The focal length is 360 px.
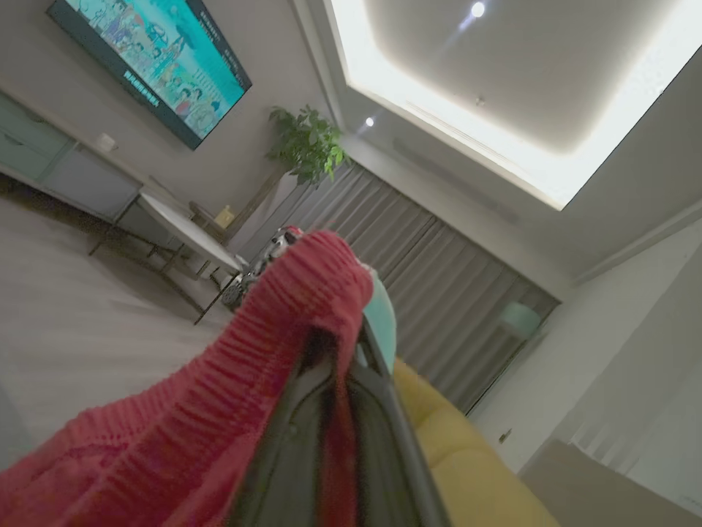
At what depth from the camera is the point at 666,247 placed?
80.44 inches

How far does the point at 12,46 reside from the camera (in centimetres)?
171.3

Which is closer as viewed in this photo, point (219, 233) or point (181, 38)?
point (181, 38)

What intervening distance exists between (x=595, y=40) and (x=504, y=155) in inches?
42.65

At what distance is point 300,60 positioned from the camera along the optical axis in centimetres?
326.0

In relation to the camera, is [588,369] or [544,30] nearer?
[588,369]

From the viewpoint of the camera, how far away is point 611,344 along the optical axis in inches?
66.30

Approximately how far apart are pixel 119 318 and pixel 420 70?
272.6cm

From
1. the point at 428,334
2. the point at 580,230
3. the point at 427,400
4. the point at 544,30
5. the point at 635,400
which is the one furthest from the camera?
the point at 428,334

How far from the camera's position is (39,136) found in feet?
5.755

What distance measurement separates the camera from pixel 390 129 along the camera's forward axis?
407.6 centimetres

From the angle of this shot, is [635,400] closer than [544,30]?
Yes

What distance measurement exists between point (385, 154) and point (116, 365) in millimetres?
3640

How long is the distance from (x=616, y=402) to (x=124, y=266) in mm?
2759

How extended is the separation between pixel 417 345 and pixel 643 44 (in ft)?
8.984

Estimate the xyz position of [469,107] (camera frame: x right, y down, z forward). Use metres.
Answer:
(0.886, -1.172, 2.842)

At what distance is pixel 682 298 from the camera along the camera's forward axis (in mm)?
1593

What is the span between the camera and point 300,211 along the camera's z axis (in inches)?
170.89

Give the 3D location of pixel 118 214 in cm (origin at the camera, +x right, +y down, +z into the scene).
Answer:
(-154.7, -32.9, 235.0)

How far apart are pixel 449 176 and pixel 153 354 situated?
3.330m

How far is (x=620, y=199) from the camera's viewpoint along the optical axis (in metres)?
2.521

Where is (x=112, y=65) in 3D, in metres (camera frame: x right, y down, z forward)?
(-1.383, -1.148, 2.084)

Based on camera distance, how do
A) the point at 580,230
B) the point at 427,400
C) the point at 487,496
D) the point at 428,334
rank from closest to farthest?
the point at 487,496 < the point at 427,400 < the point at 580,230 < the point at 428,334
